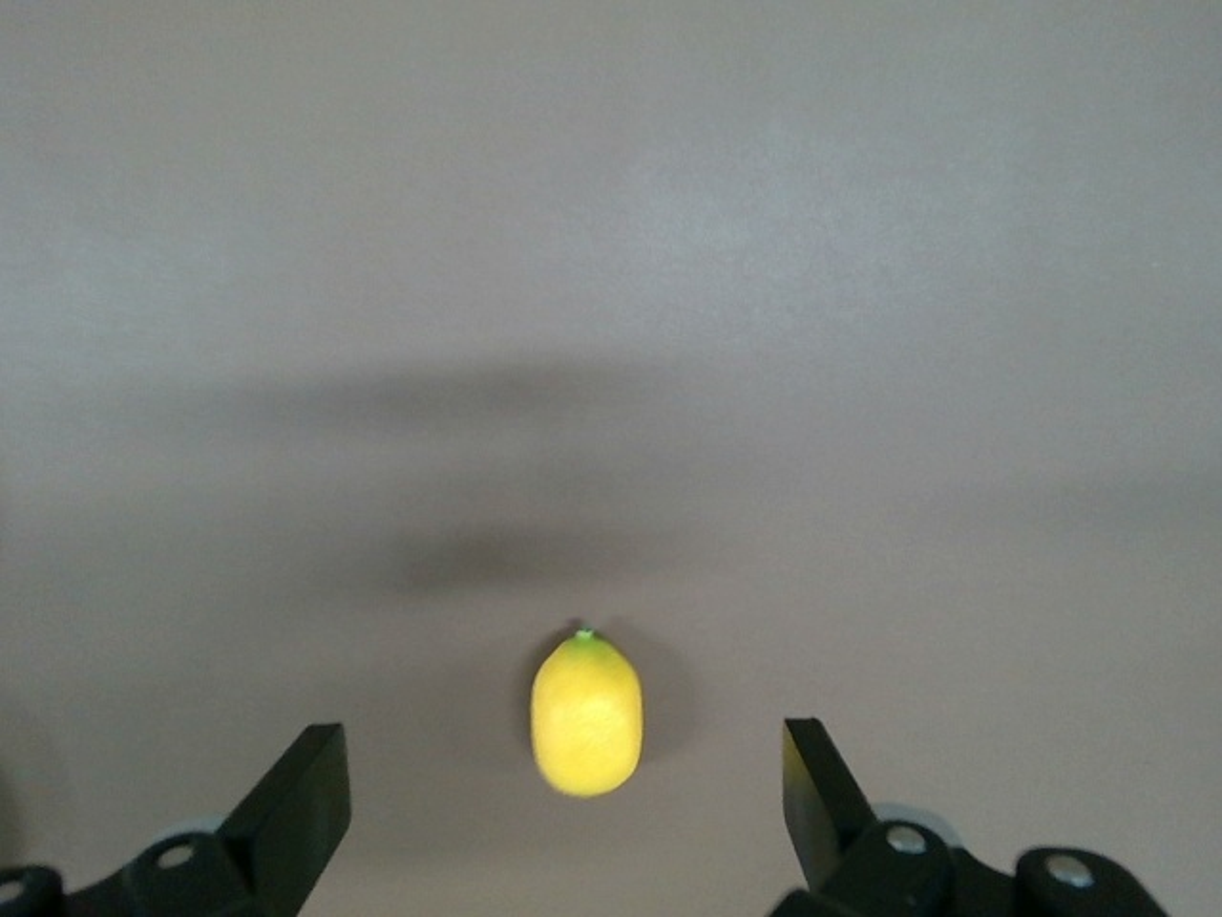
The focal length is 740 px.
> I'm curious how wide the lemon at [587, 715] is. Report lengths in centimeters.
The lemon at [587, 715]: about 5.9 centimeters.
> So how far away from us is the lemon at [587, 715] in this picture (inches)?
Roughly 14.9 inches from the viewpoint.
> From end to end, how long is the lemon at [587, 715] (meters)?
0.087 meters.
